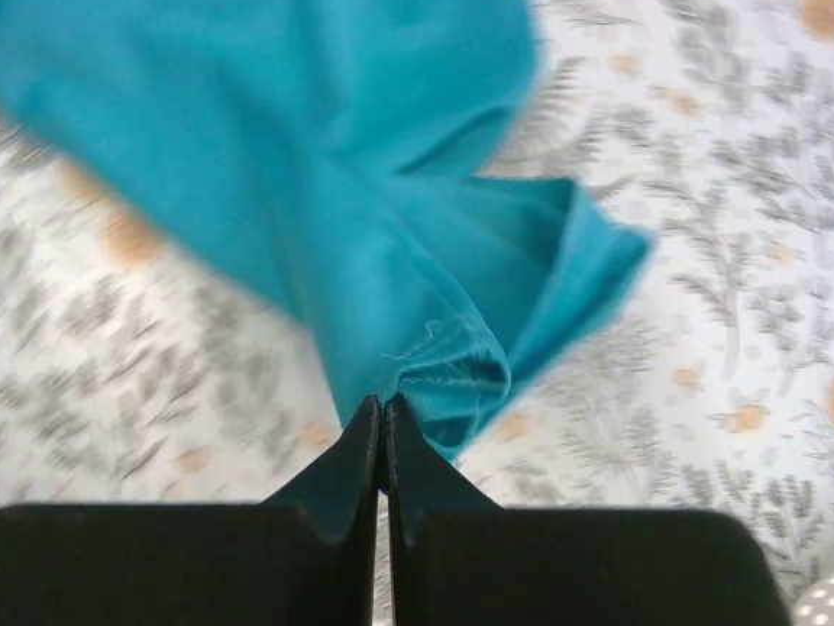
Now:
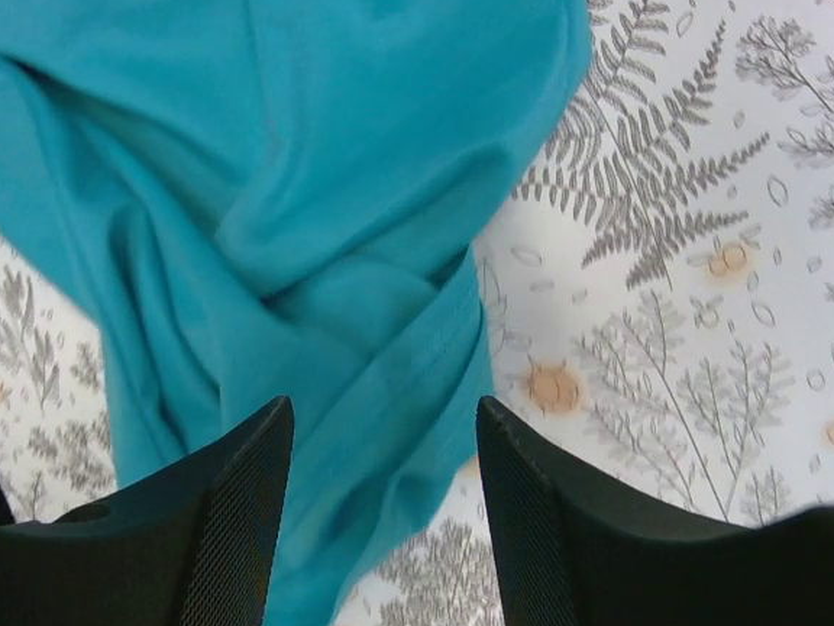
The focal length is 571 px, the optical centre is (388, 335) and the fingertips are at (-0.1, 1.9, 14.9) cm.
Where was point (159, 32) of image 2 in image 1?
[222, 20]
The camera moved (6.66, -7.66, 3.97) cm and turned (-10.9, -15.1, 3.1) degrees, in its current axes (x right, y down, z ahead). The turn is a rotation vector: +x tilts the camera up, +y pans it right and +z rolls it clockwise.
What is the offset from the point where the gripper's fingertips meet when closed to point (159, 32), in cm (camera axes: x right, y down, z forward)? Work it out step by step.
Match in image 1: (222, 20)
Lens distortion: small
Without the rotation = (222, 20) rotated by (10.9, 15.1, -3.1) degrees = (345, -113)
Disparity in x = 345 − 159 = 186 px
Pixels from centre = 345 − 388 = -43 px
Depth = (focal length × move right − pixels from centre × move ahead) ÷ disparity = (571 × 6.66 − (-43) × 3.97) ÷ 186 = (3802.86 − (-170.71)) ÷ 186 = 3973.57 ÷ 186 = 21.4 cm
Right of the camera = (x − centre x) × depth ÷ focal length = (159 − 388) × 21.4 ÷ 571 = -8.6 cm
Down from the camera = (y − centre y) × depth ÷ focal length = (32 − 335) × 21.4 ÷ 571 = -11.4 cm
Offset = (right, down, depth) − fingertips = (-8.6, -11.4, 21.4) − (-0.1, 1.9, 14.9) = (-8.5, -13.3, 6.5) cm
Between the fingers? no
